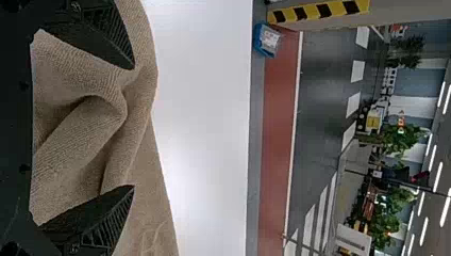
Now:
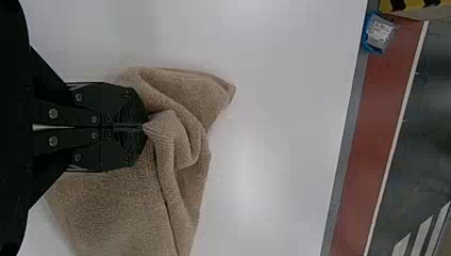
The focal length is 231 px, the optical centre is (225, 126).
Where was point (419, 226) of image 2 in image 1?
[320, 196]
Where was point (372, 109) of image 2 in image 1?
[273, 104]
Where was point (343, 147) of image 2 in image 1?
[255, 140]
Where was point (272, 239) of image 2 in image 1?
[203, 223]
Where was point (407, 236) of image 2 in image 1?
[313, 206]
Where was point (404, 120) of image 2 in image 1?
[298, 111]
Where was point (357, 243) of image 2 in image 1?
[278, 223]
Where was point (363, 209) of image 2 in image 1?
[278, 192]
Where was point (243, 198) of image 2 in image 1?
[170, 189]
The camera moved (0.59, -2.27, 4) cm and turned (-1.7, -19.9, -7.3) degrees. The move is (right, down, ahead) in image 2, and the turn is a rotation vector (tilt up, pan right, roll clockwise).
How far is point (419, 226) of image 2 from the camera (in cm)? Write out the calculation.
In image 1: (320, 196)
Lens distortion: small
With the camera's turn undone = (320, 196) rotated by (1.7, 19.9, 7.3) degrees = (420, 224)
Shift in y = 224 - 226 = -2 px, too small to triangulate
Depth ~ 388.8 cm
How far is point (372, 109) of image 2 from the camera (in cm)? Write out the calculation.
In image 1: (273, 104)
Lens distortion: small
With the camera's turn undone = (273, 104) rotated by (1.7, 19.9, 7.3) degrees = (371, 106)
Shift in y = 106 - 109 = -3 px, too small to triangulate
Depth ~ 210.1 cm
